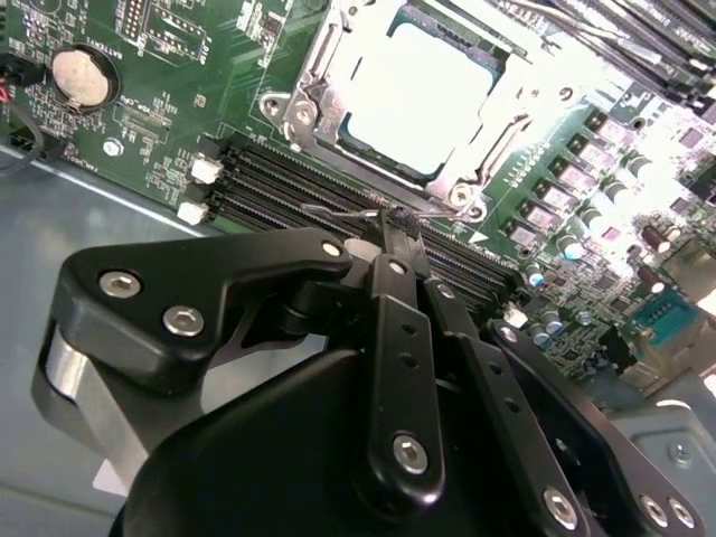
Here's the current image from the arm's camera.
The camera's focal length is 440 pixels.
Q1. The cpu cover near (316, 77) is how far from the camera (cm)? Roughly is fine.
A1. 16 centimeters.

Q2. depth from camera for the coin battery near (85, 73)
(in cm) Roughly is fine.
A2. 16 centimeters.

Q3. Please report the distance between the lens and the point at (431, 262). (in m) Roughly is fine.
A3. 0.20 meters.

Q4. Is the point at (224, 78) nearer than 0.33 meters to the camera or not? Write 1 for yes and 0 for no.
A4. 1

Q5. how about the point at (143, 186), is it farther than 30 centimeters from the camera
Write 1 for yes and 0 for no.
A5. 0

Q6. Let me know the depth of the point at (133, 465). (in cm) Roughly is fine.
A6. 6 centimeters.

